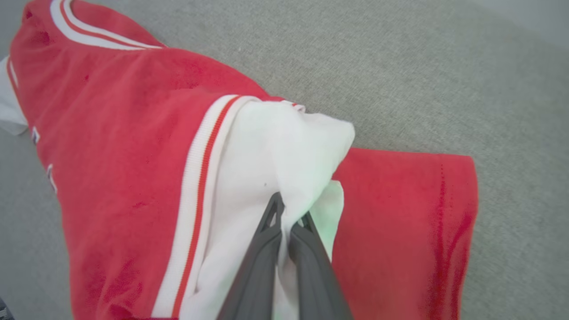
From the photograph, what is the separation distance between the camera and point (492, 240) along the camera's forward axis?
0.398 ft

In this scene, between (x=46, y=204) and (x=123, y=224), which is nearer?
(x=123, y=224)

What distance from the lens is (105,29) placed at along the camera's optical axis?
0.493 ft

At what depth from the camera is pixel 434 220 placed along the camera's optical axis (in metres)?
0.125

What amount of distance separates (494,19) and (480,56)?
5.8cm

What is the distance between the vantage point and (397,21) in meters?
0.178

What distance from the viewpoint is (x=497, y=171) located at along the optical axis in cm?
13.3

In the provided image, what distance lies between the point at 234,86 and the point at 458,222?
0.516 feet

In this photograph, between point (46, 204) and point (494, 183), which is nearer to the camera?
point (494, 183)

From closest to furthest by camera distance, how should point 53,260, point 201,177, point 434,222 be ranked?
point 201,177 < point 434,222 < point 53,260

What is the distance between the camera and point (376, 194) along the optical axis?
126 mm

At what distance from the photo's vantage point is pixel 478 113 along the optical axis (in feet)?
0.481

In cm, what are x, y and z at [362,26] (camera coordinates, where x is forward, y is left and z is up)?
(17.7, -6.4, 10.9)

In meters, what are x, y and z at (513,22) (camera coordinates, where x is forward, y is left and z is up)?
(0.183, -0.205, 0.123)

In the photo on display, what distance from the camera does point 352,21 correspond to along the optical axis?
17.9 centimetres

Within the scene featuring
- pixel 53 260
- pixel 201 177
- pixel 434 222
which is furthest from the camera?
pixel 53 260

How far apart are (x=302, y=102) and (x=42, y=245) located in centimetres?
21.8

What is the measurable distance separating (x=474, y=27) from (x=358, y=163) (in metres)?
0.169

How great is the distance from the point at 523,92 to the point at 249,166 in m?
0.205

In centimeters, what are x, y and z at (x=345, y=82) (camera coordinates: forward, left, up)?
(15.8, -4.5, 5.5)

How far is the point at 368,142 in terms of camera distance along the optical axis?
0.142 meters

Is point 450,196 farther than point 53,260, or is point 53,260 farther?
point 53,260

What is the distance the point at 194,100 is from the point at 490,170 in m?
0.180
